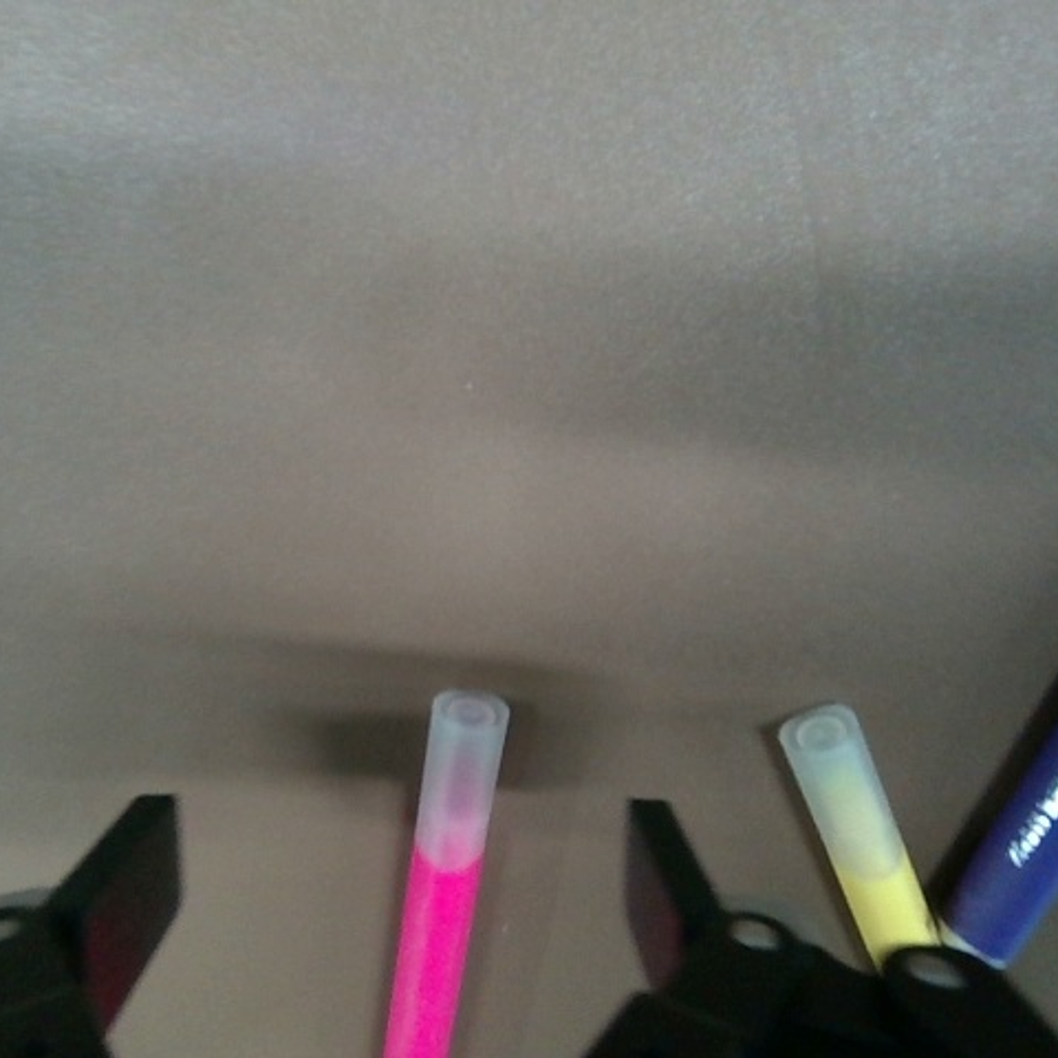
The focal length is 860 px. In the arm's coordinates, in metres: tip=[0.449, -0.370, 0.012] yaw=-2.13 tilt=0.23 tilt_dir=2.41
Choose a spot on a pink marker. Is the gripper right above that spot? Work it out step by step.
Pink marker: pixel (448, 911)
Where the gripper would land: (412, 789)
Gap right in the image ≈ 0.007 m
Gap up in the image ≈ -0.029 m
Image right, in the arm's axes = (cos(yaw), sin(yaw)) = (cos(-2.13), sin(-2.13)) = (-0.531, -0.848)
Image up, in the arm's axes = (-sin(yaw), cos(yaw)) = (0.848, -0.531)
Move = gap right × image right + gap up × image up = 0.007 × (-0.531, -0.848) + (-0.029) × (0.848, -0.531) = (-0.028, 0.009) m
Goal = tip + move = (0.449, -0.370) + (-0.028, 0.009) = (0.421, -0.361) m
Length of the move = √((-0.028)² + 0.009²) = 0.029 m
Lined up (within 0.02 m)? 0.029 ≥ 0.02, so no
